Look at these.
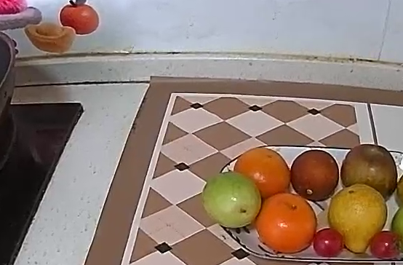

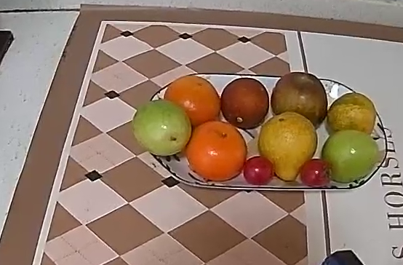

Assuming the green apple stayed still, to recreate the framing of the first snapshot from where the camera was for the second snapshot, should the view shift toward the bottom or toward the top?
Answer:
toward the top
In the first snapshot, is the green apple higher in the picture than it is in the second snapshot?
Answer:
no
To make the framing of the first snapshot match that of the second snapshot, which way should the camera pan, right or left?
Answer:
right
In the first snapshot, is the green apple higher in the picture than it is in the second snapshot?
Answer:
no
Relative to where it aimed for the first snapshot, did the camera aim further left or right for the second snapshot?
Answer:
right
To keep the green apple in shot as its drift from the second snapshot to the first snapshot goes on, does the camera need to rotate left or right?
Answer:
right
